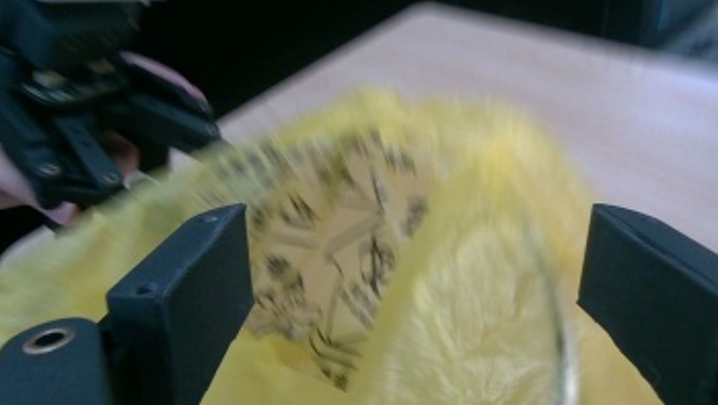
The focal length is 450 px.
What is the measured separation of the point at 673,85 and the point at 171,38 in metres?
0.937

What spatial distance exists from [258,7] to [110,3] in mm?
922

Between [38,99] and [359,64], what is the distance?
0.399m

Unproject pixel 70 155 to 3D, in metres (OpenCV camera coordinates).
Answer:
(-0.129, -0.021, 0.206)

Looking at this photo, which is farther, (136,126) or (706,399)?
(136,126)

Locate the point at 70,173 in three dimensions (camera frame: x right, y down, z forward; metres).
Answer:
(-0.124, -0.013, 0.198)

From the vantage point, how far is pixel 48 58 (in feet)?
0.680

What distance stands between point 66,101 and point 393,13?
121.3 centimetres

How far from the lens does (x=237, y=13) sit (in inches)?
40.76

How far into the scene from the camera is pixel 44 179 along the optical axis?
7.53 inches

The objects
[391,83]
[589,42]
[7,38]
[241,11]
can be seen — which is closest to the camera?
[7,38]

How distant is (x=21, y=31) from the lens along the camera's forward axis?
0.660ft

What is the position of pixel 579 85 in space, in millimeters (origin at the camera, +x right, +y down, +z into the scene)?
(199, -106, 393)

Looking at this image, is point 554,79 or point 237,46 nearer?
point 554,79

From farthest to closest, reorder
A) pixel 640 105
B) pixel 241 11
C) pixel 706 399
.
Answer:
pixel 241 11, pixel 640 105, pixel 706 399

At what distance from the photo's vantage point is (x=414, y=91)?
18.48 inches

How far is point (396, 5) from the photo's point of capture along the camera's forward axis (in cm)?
128.5

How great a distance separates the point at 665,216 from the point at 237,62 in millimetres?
997

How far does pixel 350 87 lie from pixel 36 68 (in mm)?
347

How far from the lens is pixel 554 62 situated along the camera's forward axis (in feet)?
1.407

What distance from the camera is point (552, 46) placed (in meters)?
0.453

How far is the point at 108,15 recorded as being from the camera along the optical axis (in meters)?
0.223

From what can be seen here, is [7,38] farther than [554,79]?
No
